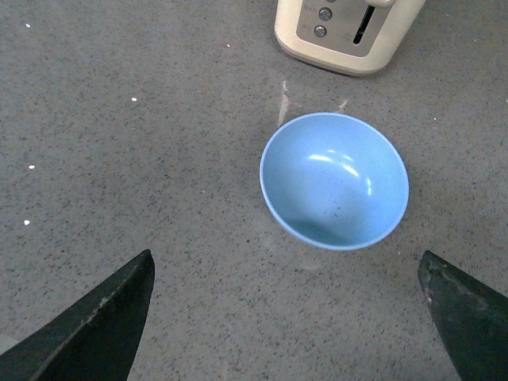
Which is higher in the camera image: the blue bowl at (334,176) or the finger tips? The blue bowl at (334,176)
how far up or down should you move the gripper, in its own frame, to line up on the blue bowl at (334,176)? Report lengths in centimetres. Down 8.1 cm
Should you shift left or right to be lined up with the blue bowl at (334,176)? Right
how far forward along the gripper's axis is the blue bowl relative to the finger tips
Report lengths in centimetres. 22.2 cm
